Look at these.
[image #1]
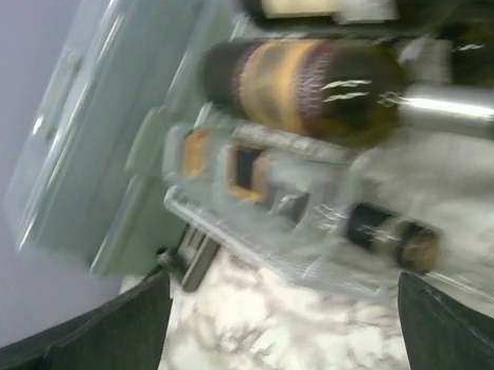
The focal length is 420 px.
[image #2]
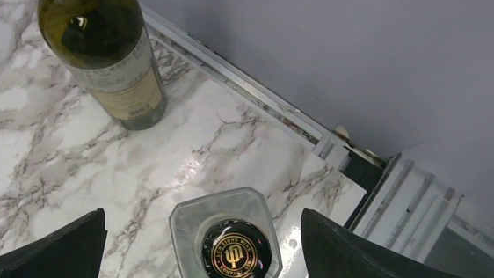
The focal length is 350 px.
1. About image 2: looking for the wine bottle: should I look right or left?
left
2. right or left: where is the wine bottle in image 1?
right
